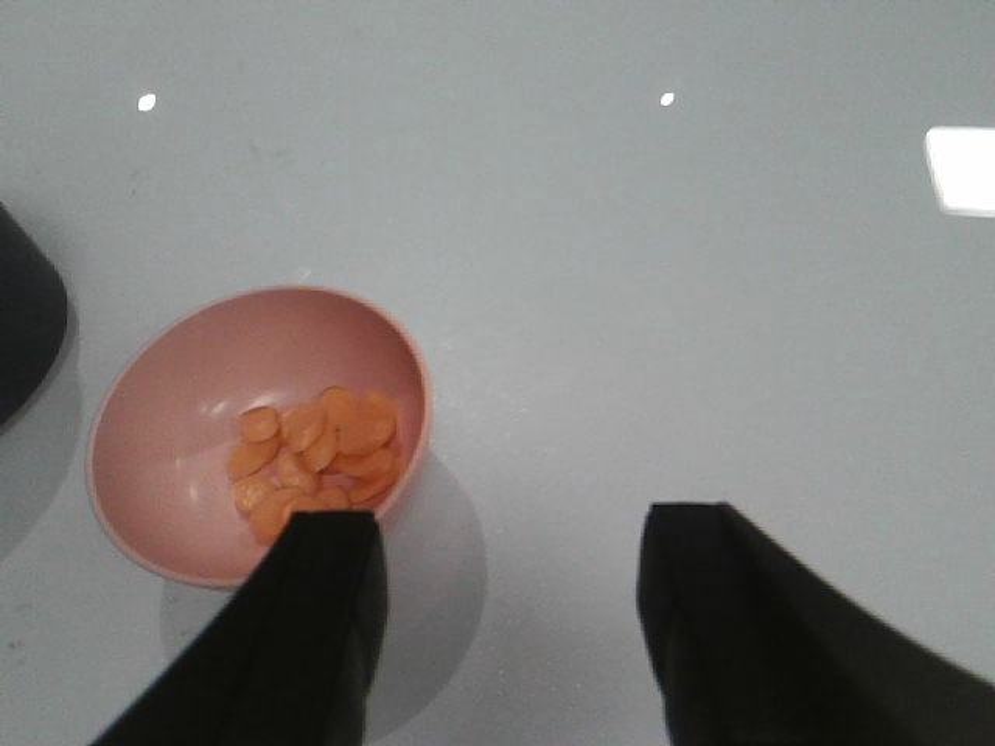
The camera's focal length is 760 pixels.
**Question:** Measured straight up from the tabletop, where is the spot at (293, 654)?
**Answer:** The spot at (293, 654) is 8.9 inches above the tabletop.

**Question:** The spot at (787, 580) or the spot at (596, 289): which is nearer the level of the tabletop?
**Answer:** Of the spot at (787, 580) and the spot at (596, 289), the spot at (596, 289) is lower.

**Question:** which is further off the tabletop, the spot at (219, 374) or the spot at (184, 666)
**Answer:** The one that's higher is the spot at (184, 666).

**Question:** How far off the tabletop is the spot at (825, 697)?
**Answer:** The spot at (825, 697) is 8.8 inches above the tabletop.

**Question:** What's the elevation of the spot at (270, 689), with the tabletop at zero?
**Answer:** Relative to the tabletop, the height of the spot at (270, 689) is 9.0 inches.

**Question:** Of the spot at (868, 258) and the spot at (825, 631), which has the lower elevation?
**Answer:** Of the spot at (868, 258) and the spot at (825, 631), the spot at (868, 258) is lower.

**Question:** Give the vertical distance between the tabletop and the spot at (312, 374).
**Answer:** Relative to the tabletop, the height of the spot at (312, 374) is 1.1 inches.

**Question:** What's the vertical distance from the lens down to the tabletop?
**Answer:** The camera is 12.1 inches above the tabletop.

